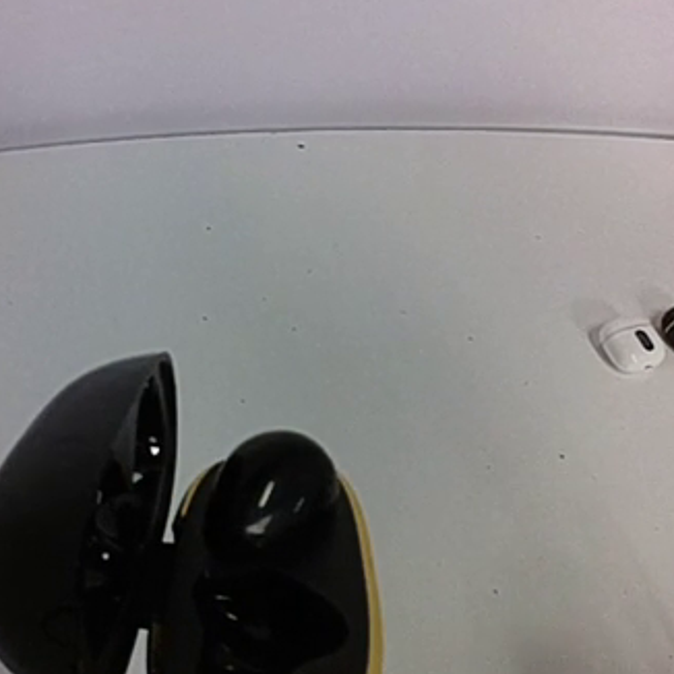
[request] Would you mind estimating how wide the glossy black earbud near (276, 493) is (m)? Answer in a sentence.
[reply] I'd estimate 0.016 m.
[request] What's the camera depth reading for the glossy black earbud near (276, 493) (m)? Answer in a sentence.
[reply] I'd estimate 0.084 m.
